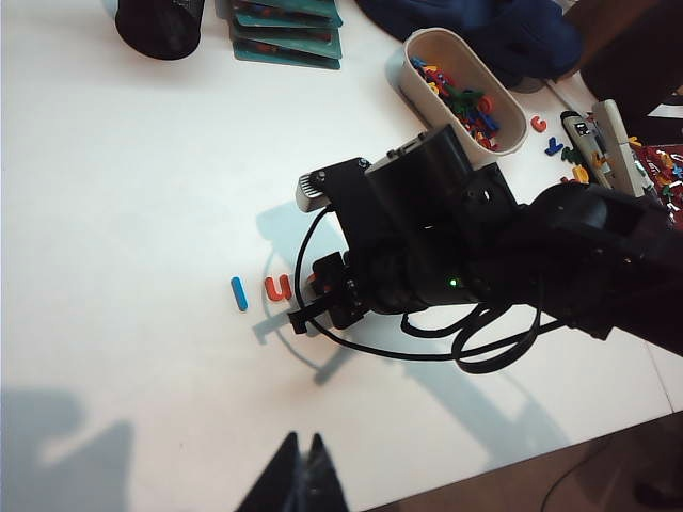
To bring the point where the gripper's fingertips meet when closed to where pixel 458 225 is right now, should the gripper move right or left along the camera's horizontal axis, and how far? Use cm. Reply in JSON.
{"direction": "right", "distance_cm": 7.1}

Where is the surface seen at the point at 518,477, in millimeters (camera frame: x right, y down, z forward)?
(453, 596, 1319)

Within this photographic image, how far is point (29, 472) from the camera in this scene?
1.103 ft

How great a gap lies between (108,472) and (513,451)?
0.366 metres

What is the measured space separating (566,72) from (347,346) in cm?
51.2

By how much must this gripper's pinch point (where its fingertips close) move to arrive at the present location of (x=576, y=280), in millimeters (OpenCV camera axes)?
(120, -27, 143)

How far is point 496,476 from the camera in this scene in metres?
1.298

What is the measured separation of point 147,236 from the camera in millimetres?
430

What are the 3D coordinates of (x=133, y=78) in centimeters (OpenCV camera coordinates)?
(-21.5, -17.8, 48.4)

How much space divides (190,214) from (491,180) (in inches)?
11.24

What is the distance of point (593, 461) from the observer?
1.435 metres

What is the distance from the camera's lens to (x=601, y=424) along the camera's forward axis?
1.777 feet

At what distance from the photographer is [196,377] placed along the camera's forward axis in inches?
15.81

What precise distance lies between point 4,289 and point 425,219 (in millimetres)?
325

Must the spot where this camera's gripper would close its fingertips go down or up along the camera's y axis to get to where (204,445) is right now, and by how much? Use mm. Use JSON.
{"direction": "down", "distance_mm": 111}

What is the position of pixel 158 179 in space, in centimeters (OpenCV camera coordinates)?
(-17.9, -7.3, 45.4)

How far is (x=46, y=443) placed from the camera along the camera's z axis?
347 millimetres

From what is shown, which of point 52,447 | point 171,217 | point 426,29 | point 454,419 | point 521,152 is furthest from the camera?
point 521,152

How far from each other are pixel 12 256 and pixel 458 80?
1.790 feet

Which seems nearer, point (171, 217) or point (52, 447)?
point (52, 447)

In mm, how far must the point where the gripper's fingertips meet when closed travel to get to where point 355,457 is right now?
358

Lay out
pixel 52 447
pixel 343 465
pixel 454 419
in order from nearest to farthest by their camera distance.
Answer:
pixel 52 447 → pixel 343 465 → pixel 454 419

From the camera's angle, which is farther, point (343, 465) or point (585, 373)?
point (585, 373)

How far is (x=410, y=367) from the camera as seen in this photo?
1.570 feet

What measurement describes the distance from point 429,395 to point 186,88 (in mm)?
398

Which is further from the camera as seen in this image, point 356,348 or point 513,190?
point 513,190

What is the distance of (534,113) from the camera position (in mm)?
714
